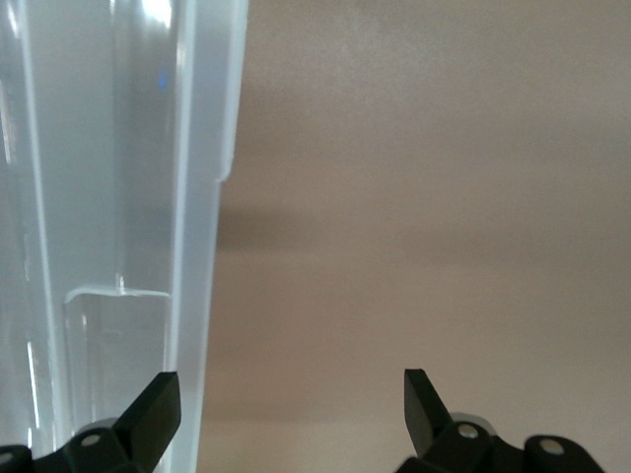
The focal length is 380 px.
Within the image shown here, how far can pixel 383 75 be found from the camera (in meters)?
0.28

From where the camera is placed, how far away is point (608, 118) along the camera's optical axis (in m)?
0.32

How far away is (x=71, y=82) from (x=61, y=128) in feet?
0.11

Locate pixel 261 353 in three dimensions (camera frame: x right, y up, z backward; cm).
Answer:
(-5.4, -11.1, -36.8)

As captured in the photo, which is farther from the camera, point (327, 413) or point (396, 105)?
point (327, 413)

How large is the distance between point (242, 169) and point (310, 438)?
305 mm

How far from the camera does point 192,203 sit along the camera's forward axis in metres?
0.29

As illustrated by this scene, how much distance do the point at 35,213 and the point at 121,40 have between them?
0.14 m

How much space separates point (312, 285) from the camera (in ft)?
1.13

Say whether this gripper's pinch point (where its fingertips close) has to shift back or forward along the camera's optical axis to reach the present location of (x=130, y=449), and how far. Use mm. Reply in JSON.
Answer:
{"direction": "back", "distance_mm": 51}

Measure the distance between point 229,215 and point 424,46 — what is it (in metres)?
0.20

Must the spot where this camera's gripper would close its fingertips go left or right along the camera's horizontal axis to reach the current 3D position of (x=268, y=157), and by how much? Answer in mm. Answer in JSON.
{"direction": "left", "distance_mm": 27}

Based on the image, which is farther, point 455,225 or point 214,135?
point 455,225

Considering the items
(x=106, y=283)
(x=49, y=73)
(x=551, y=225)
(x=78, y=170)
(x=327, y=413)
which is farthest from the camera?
(x=327, y=413)

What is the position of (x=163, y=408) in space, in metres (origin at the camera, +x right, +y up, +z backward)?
(-0.054, -0.060, -0.133)

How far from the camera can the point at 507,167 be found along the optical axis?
32.3 cm

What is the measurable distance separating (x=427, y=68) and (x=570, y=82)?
0.12 metres

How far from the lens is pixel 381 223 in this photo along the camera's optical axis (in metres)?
0.33

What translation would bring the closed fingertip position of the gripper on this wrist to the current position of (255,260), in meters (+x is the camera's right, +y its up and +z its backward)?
(-0.043, 0.040, -0.166)

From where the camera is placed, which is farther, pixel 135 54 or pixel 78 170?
pixel 78 170

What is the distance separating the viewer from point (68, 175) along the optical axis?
0.28 meters

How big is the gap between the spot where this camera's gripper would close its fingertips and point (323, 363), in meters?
0.23

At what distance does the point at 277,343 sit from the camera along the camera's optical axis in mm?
366

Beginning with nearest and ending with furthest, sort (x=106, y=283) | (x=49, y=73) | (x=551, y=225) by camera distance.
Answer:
1. (x=49, y=73)
2. (x=106, y=283)
3. (x=551, y=225)

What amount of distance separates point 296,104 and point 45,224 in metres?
0.21

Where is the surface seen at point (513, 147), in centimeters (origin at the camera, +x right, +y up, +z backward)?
(16.3, 7.6, -31.6)

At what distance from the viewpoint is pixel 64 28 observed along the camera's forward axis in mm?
246
